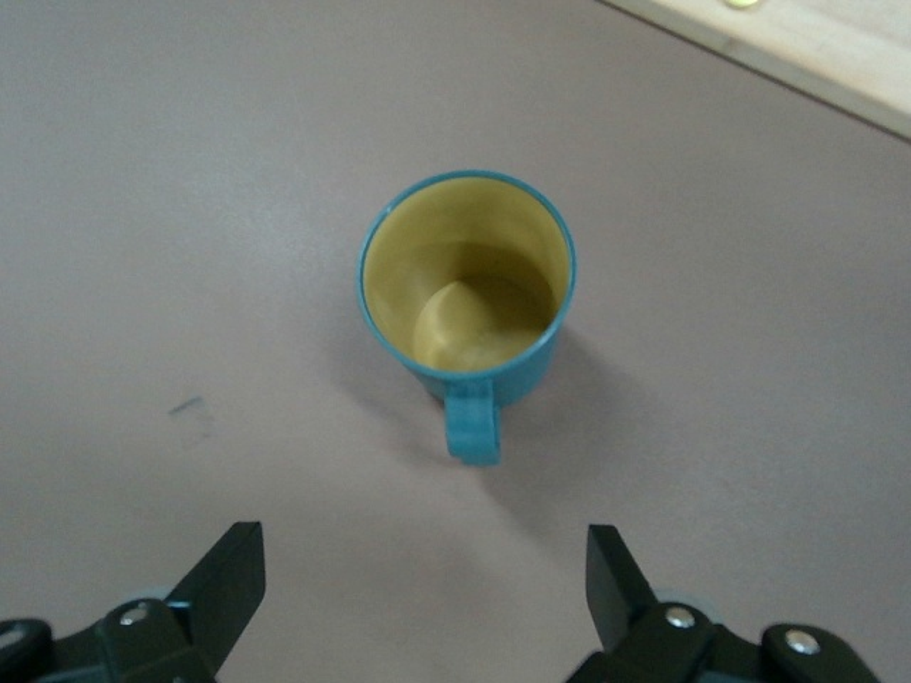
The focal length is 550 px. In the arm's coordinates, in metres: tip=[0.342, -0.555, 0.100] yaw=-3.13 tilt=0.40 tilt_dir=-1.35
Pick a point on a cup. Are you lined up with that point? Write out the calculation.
Cup: pixel (466, 263)
Spot straight below the gripper: (460, 540)
Offset right in the picture ≈ 0.009 m
Offset up in the picture ≈ 0.136 m
Picture right, in the arm's axes = (cos(yaw), sin(yaw)) = (cos(-3.13), sin(-3.13)) = (-1.000, -0.012)
Picture up, in the arm's axes = (-sin(yaw), cos(yaw)) = (0.012, -1.000)
Move = offset right * picture right + offset up * picture up = 0.009 * (-1.000, -0.012) + 0.136 * (0.012, -1.000) = (-0.007, -0.136) m
New position = tip + move = (0.342, -0.555) + (-0.007, -0.136) = (0.335, -0.691) m
Distance to move = sqrt((-0.007)^2 + (-0.136)^2) = 0.136 m
Lined up (within 0.02 m)? 0.136 >= 0.02, so no
